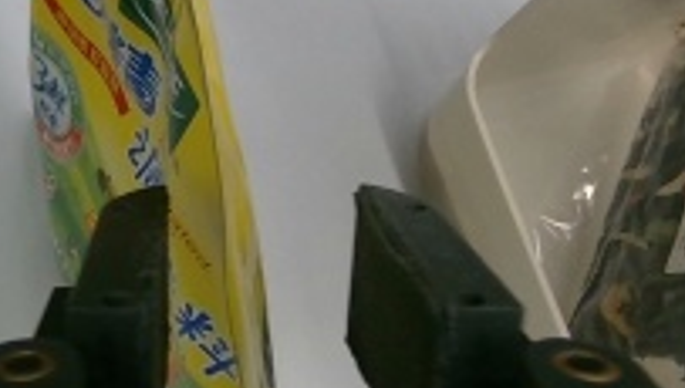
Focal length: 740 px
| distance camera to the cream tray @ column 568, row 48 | 32 centimetres |
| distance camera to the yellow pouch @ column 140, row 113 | 14 centimetres |
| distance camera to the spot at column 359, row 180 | 31 centimetres |
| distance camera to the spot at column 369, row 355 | 10 centimetres |
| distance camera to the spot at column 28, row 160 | 26 centimetres |
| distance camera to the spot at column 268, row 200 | 29 centimetres |
